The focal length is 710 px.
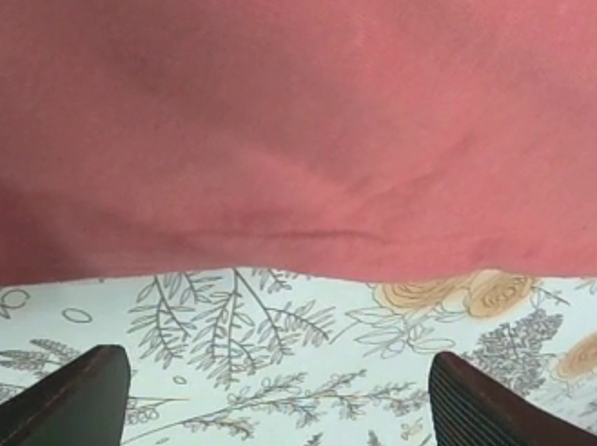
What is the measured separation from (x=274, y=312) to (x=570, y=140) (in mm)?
92

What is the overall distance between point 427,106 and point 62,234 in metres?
0.08

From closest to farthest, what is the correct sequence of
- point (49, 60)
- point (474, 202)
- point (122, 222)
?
1. point (49, 60)
2. point (122, 222)
3. point (474, 202)

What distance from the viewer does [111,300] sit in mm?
167

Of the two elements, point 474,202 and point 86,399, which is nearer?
point 86,399

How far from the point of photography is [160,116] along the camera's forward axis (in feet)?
0.43

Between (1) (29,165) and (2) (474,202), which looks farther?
(2) (474,202)

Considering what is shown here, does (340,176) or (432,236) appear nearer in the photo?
(340,176)

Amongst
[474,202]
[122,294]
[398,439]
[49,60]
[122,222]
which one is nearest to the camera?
[49,60]

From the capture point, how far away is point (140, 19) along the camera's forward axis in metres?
0.12

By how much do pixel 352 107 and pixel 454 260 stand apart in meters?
0.08

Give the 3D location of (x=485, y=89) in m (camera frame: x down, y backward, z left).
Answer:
(-0.030, -0.163, -0.042)

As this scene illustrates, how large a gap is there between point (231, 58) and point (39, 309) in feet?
0.24

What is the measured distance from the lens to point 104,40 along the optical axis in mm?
117

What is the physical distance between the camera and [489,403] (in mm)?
107

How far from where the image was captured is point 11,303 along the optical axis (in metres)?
0.15

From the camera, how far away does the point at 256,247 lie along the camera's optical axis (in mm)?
169

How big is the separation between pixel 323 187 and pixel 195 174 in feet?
0.11

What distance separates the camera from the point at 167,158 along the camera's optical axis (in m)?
0.14

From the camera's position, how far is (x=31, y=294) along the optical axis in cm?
15.5

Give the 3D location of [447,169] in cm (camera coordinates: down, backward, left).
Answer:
(-1.3, -17.8, -3.7)

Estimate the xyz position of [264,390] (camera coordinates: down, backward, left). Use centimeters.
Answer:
(5.4, -22.5, 1.1)
